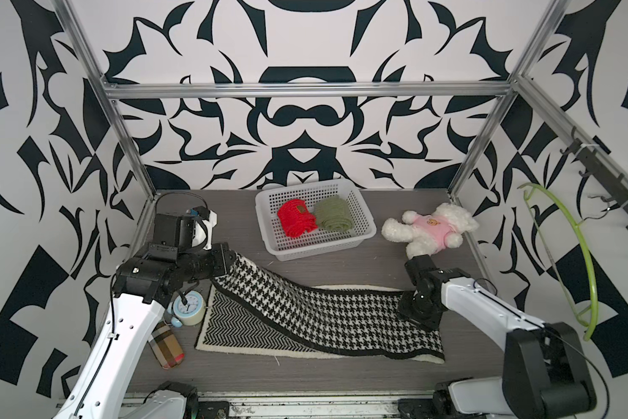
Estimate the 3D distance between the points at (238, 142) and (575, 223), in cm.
93.8
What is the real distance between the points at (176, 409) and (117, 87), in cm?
86.0
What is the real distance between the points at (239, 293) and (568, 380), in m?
0.601
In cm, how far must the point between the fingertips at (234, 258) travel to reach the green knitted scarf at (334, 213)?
44.2
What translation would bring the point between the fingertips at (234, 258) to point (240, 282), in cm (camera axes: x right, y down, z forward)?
0.9, 6.0, 2.4
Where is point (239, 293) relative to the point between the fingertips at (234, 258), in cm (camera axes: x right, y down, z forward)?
0.6, 8.6, 3.2
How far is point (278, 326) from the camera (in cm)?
79.0
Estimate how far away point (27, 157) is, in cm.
67.2
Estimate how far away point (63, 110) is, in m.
0.800
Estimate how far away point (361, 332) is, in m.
0.852
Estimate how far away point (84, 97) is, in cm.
87.6
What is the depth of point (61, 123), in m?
0.782
